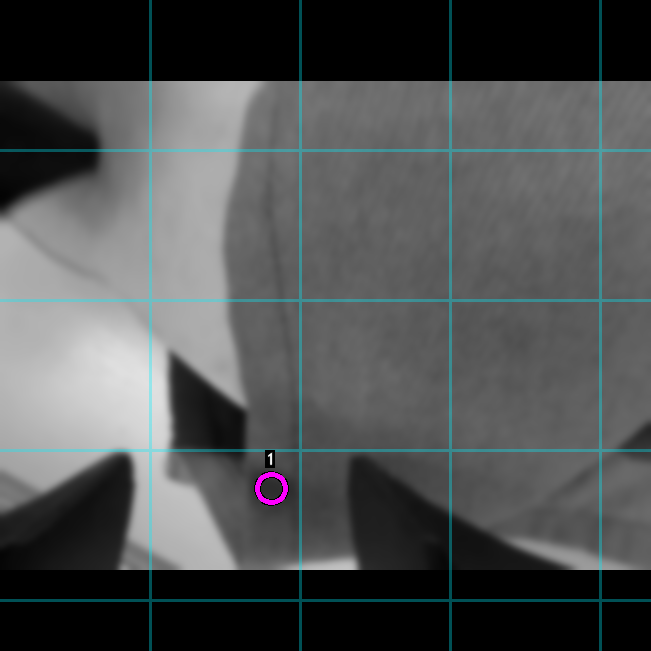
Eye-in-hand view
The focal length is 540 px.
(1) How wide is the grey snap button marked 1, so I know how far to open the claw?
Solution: Something like 1.2 centimetres.
